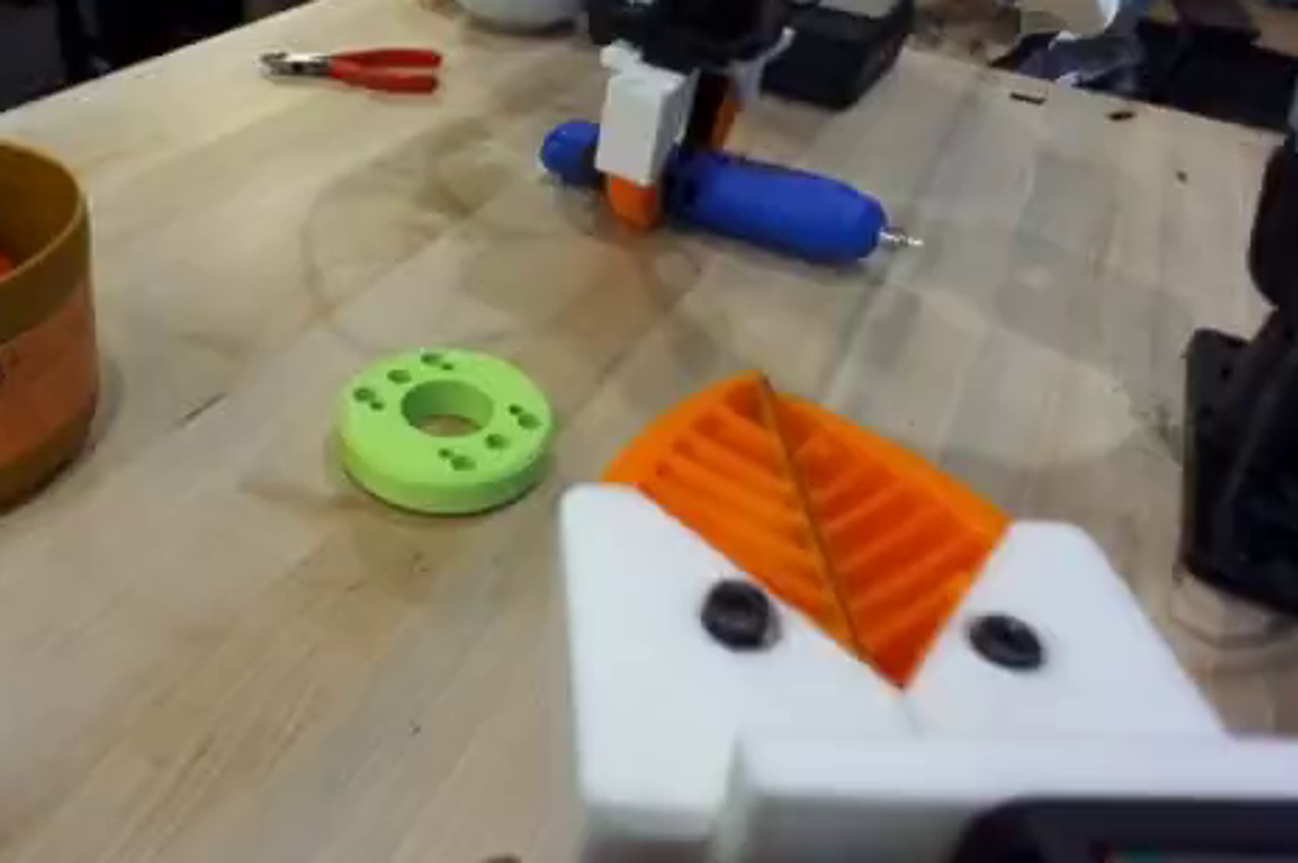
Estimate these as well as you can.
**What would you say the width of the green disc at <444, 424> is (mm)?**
It measures about 86 mm.

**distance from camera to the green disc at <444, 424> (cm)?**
Estimated at 43.8 cm.

